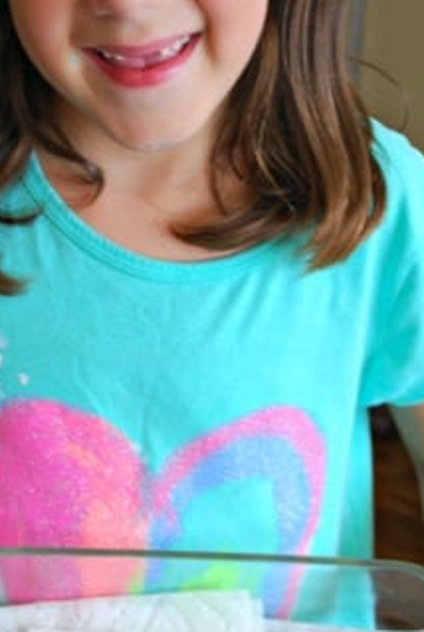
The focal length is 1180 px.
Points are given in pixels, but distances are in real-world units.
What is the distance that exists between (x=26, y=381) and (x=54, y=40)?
0.23m

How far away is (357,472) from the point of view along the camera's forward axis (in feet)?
2.96

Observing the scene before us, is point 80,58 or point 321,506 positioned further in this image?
point 321,506

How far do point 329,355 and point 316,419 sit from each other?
0.05m

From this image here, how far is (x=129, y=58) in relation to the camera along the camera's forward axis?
68 cm

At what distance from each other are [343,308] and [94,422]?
18 centimetres

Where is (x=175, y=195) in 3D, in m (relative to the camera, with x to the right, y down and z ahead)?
(-0.03, -0.08, 0.81)

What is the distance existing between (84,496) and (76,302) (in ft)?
0.43

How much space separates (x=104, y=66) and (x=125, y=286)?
6.0 inches

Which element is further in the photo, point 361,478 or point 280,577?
point 361,478

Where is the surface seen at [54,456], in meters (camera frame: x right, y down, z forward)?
(-0.11, 0.09, 0.79)

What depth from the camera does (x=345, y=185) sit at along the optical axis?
78cm

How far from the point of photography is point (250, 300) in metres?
0.79

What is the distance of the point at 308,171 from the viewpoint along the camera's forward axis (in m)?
0.80

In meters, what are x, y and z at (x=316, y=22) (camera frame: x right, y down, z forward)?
(0.07, -0.19, 0.79)

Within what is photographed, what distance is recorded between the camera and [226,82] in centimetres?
73

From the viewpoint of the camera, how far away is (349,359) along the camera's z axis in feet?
2.66

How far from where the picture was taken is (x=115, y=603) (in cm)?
73

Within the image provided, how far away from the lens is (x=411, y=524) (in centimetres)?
194

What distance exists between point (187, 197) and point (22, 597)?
29 cm
